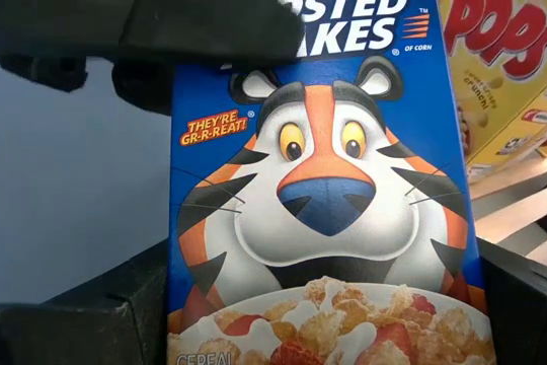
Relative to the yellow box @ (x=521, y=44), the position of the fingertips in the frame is lower.
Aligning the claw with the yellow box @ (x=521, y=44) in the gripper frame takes 88 mm to the right and 61 mm up.
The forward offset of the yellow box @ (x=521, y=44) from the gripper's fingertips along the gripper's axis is 57 mm.
